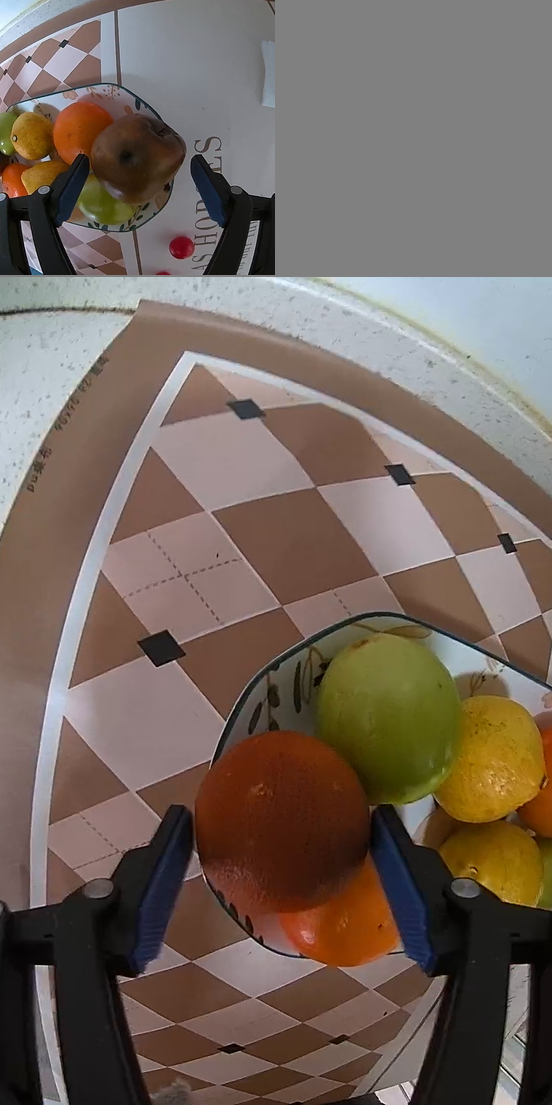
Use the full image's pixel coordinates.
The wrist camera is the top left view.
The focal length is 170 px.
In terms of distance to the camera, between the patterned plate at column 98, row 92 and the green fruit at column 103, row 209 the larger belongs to the patterned plate.
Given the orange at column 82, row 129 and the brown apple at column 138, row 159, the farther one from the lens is the orange.
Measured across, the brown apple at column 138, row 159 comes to 0.051 metres.
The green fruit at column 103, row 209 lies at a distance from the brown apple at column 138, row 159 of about 0.077 metres.
